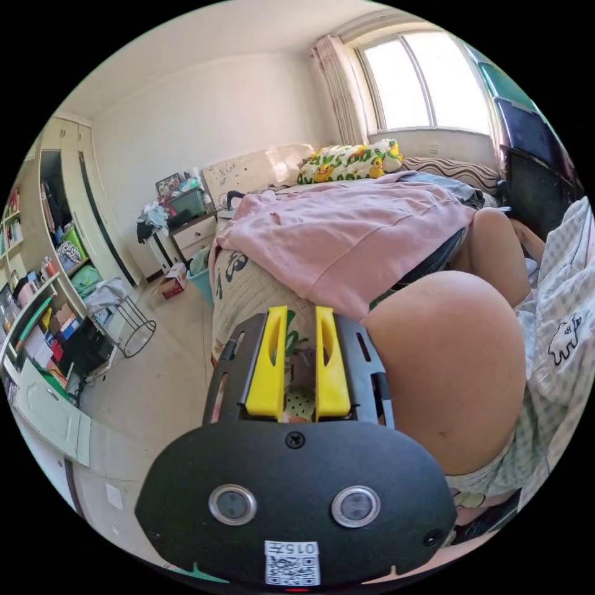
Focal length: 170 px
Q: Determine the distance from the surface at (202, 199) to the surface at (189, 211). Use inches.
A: Approximately 11.4 in.
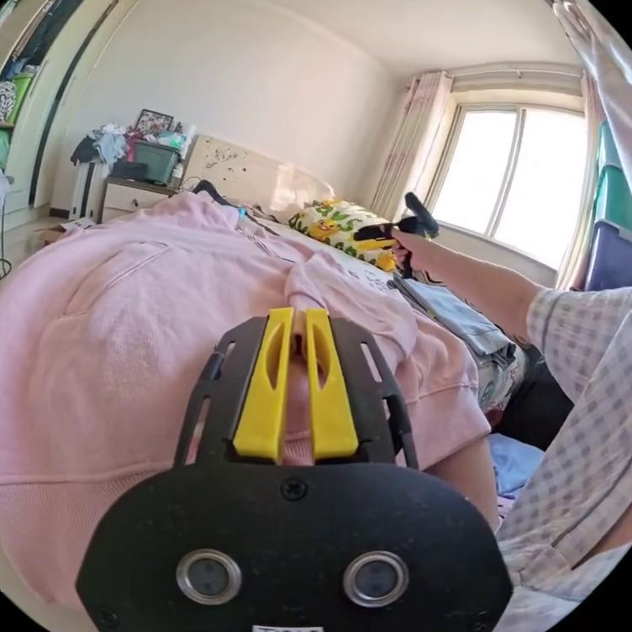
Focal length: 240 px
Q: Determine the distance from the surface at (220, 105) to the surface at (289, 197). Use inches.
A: Approximately 57.9 in.
